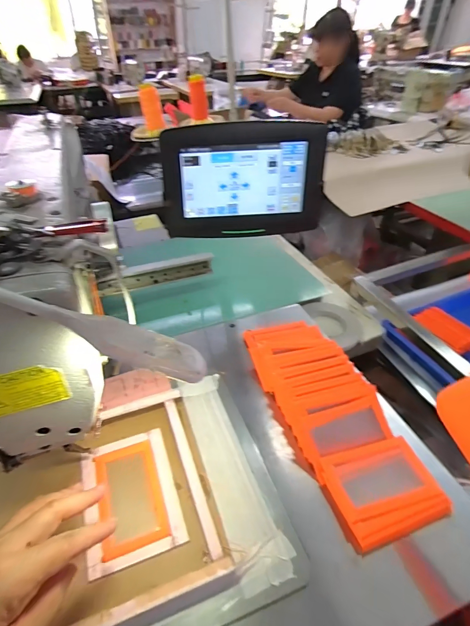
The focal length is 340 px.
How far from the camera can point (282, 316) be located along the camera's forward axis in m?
0.60

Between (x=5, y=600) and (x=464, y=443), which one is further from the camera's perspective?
(x=464, y=443)

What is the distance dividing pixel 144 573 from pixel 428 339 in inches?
23.51

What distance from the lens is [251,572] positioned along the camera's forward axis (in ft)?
1.05

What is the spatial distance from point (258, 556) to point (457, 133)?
191.6 cm

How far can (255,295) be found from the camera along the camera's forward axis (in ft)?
2.88

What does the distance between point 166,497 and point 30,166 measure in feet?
1.33

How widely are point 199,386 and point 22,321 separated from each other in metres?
0.29

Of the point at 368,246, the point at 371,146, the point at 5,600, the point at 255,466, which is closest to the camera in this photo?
the point at 5,600

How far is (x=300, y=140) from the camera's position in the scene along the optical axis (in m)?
0.42

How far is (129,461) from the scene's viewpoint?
386mm

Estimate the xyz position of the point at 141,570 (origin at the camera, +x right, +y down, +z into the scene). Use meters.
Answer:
(-0.085, 0.230, 0.316)

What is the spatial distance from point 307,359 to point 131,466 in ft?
0.83

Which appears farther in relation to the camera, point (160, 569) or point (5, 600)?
point (160, 569)

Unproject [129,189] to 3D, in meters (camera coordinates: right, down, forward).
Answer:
(-0.462, -0.540, 1.441)

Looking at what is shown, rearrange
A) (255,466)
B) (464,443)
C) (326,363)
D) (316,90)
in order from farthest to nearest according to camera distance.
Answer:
1. (316,90)
2. (326,363)
3. (255,466)
4. (464,443)

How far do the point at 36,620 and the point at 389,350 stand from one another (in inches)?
28.41

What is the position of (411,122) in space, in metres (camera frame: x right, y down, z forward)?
(0.961, -1.049, 1.905)

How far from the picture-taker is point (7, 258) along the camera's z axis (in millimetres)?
235

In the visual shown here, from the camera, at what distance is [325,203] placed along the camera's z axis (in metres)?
1.23

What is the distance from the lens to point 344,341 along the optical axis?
2.274ft

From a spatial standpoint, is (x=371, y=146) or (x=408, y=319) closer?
(x=408, y=319)

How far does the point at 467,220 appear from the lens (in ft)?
4.63
